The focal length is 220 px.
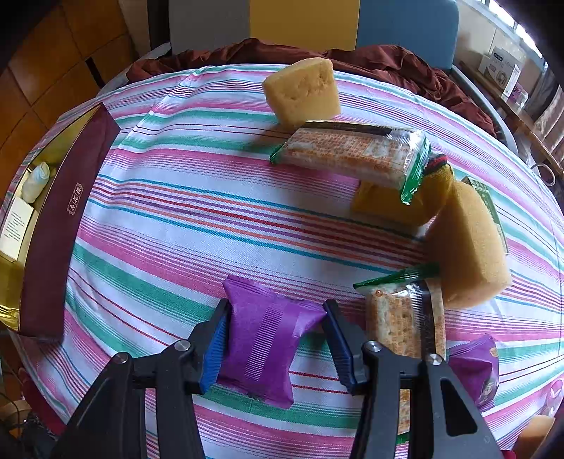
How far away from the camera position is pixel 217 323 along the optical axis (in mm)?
95

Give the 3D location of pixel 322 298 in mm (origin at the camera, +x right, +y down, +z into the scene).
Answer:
(26, 31, 124)

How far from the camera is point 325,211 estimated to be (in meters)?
0.146

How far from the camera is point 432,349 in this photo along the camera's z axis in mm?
85

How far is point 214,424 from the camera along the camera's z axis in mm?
93

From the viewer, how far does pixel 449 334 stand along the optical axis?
0.354ft

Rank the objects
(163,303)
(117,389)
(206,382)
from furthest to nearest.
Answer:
(163,303) > (206,382) > (117,389)

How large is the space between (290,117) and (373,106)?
12.3 cm

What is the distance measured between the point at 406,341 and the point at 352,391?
49mm

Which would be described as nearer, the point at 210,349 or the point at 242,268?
the point at 210,349

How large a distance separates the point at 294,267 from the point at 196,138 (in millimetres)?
154

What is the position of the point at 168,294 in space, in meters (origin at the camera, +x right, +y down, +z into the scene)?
(-0.070, 0.031, 0.125)

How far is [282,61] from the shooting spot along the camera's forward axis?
248 millimetres

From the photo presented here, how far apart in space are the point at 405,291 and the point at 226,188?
139 mm

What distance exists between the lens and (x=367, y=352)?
0.073 meters

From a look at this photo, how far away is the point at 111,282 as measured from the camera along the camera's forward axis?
0.417 feet

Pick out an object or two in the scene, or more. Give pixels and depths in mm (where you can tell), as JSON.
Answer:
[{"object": "purple snack packet", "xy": [268, 339], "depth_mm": 97}, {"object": "yellow cloth", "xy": [398, 201]}, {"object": "green carton", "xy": [486, 198]}, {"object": "striped tablecloth", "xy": [176, 212], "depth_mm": 149}]
